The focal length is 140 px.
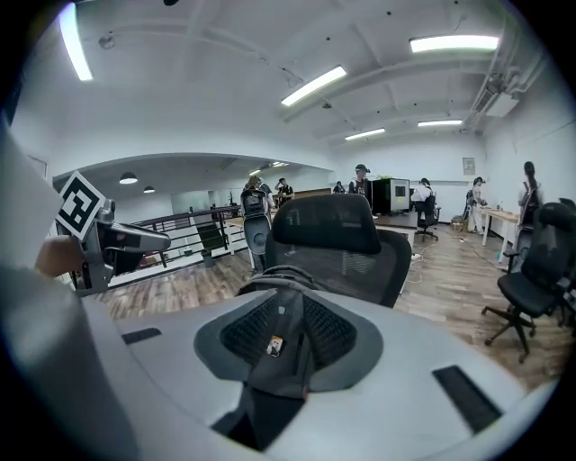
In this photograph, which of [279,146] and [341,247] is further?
[279,146]

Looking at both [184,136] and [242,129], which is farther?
[242,129]

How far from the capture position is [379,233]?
0.37 m

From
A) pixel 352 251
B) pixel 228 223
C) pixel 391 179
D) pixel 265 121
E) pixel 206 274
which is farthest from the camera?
pixel 265 121

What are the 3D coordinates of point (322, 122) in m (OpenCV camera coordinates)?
(1.084, -3.450, 3.836)

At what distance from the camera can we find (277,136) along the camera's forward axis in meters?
3.62

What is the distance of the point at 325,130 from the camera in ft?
14.20

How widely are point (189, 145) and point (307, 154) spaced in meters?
3.70

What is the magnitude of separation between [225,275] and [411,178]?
18.842ft

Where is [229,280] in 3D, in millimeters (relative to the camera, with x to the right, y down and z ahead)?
(-884, 801, 1817)

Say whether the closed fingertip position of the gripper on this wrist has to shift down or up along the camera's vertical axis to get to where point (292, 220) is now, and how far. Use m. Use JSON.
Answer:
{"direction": "up", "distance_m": 0.073}

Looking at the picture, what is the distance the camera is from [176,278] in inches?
71.22

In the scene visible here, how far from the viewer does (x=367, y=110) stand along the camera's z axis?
2.88m

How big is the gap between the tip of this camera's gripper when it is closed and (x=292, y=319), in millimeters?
323

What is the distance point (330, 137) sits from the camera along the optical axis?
4.81 m

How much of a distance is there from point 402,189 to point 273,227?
1.95 meters

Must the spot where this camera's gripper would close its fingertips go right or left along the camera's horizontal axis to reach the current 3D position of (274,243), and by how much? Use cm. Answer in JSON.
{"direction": "left", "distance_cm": 5.8}

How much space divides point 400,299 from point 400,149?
15.897 ft

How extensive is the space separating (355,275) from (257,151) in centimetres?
370.7

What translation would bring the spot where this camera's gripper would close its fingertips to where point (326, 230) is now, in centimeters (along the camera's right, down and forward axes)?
(12.0, -4.0, 31.0)

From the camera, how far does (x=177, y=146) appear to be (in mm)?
1961

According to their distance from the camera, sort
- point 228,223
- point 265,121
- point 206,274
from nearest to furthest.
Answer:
1. point 206,274
2. point 228,223
3. point 265,121

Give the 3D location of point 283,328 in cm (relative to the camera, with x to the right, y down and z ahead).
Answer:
(-1.9, 30.6, 34.9)

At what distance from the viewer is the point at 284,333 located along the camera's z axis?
346 millimetres

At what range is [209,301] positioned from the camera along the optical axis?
1363 mm

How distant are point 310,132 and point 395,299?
18.789 ft

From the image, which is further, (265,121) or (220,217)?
(265,121)
